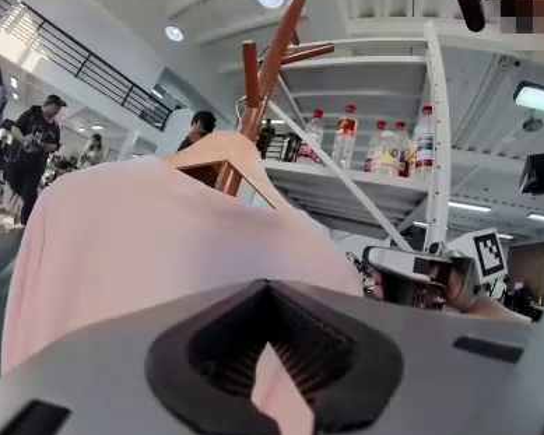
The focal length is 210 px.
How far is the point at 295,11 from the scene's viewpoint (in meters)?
0.279

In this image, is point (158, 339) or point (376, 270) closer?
point (158, 339)

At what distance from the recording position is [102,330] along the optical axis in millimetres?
59

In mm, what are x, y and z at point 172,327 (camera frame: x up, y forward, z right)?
(-40, 68, -34)

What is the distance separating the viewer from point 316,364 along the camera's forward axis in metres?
0.079

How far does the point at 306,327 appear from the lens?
83mm

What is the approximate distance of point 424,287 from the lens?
23.7 centimetres

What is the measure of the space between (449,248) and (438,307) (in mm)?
80

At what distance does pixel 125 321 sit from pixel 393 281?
0.926 ft

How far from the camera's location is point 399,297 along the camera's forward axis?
249 millimetres

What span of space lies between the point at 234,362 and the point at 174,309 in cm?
3.7

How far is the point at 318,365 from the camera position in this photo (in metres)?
0.079

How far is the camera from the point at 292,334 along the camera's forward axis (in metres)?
0.095

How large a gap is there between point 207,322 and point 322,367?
1.88 inches

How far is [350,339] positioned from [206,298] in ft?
0.201

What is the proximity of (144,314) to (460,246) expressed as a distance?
33.9 cm

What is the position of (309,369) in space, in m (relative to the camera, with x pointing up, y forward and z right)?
(-0.067, 0.084, 0.016)

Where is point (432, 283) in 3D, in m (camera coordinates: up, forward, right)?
(-0.087, 0.226, 0.197)

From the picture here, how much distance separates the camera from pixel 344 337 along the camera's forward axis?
0.065 meters
